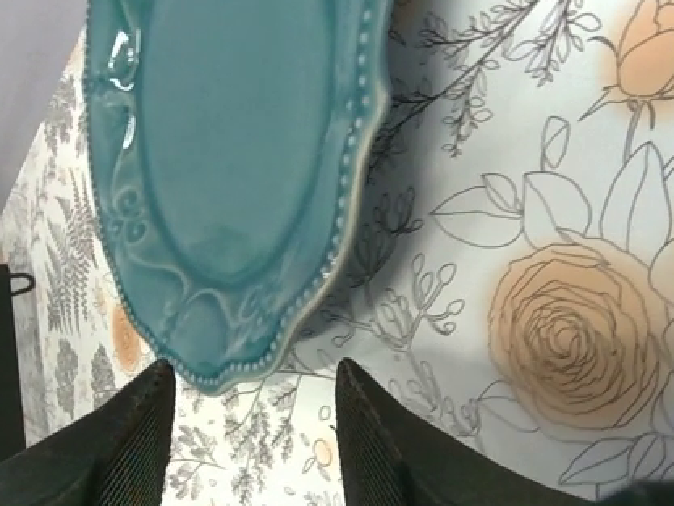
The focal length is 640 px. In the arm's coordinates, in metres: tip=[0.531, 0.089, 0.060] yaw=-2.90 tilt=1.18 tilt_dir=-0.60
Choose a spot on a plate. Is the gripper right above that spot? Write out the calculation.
Plate: at (235, 75)
Going straight down, the gripper lands at: (393, 353)
Offset right in the image: about -0.066 m
Offset up in the image: about 0.084 m
Image right, in the arm's axes = (cos(yaw), sin(yaw)) = (cos(-2.90), sin(-2.90)) = (-0.971, -0.239)
Image up, in the arm's axes = (-sin(yaw), cos(yaw)) = (0.239, -0.971)
Move = offset right * image right + offset up * image up = -0.066 * (-0.971, -0.239) + 0.084 * (0.239, -0.971) = (0.084, -0.066) m
New position = tip + move = (0.531, 0.089) + (0.084, -0.066) = (0.615, 0.023) m
Distance to move = sqrt(0.084^2 + (-0.066)^2) = 0.107 m
Lined up (within 0.02 m)? 0.107 >= 0.02, so no
